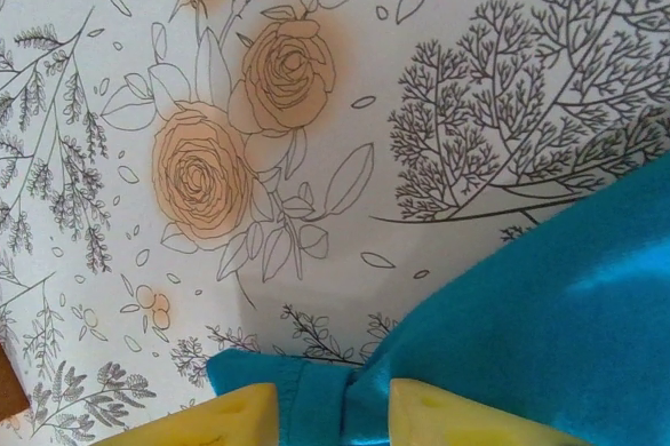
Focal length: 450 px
Should the operator aim the camera further right or left to frame the t-shirt at (573, 310) in the middle?
right

Imagine wiping the image blank with a sideways stroke beginning at the right border. Does the t-shirt at (573, 310) vanish ahead of the centre point?
yes

